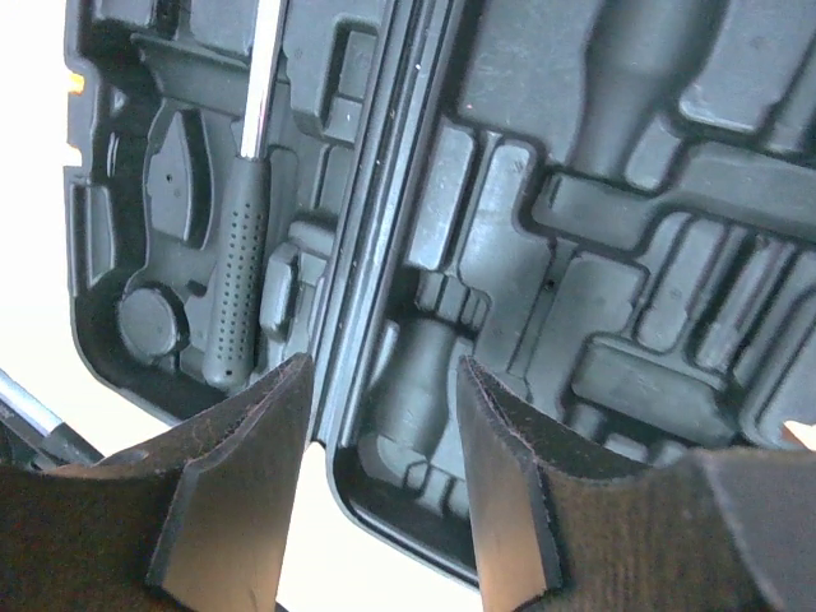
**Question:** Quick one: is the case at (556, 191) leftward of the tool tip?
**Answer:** No.

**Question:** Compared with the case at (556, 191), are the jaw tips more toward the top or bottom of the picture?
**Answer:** Bottom.

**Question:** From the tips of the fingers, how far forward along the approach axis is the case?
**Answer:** 2.4 inches.

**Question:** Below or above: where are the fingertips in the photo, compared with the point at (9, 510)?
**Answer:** Above.

